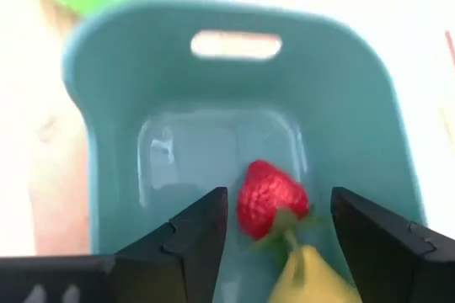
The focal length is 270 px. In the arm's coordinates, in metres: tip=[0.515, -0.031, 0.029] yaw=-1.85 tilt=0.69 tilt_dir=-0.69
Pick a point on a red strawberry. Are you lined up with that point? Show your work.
Red strawberry: at (270, 200)
Spot straight below the gripper: (282, 201)
Offset right in the image ~ -0.005 m
Offset up in the image ~ 0.001 m
Image right, in the arm's axes = (cos(yaw), sin(yaw)) = (cos(-1.85), sin(-1.85)) = (-0.276, -0.961)
Image up, in the arm's axes = (-sin(yaw), cos(yaw)) = (0.961, -0.276)
Move = offset right * image right + offset up * image up = -0.005 * (-0.276, -0.961) + 0.001 * (0.961, -0.276) = (0.002, 0.005) m
New position = tip + move = (0.515, -0.031) + (0.002, 0.005) = (0.517, -0.026) m
Distance to move = sqrt(0.002**2 + 0.005**2) = 0.005 m
Lined up (within 0.02 m)? 0.005 < 0.02, so yes
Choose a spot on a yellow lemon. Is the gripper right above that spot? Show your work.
Yellow lemon: at (311, 275)
Spot straight below the gripper: (282, 201)
Offset right in the image ~ 0.007 m
Offset up in the image ~ -0.027 m
Image right, in the arm's axes = (cos(yaw), sin(yaw)) = (cos(-1.85), sin(-1.85)) = (-0.276, -0.961)
Image up, in the arm's axes = (-sin(yaw), cos(yaw)) = (0.961, -0.276)
Move = offset right * image right + offset up * image up = 0.007 * (-0.276, -0.961) + (-0.027) * (0.961, -0.276) = (-0.028, 0.001) m
New position = tip + move = (0.515, -0.031) + (-0.028, 0.001) = (0.487, -0.030) m
Distance to move = sqrt((-0.028)**2 + 0.001**2) = 0.028 m
Lined up (within 0.02 m)? 0.028 >= 0.02, so no
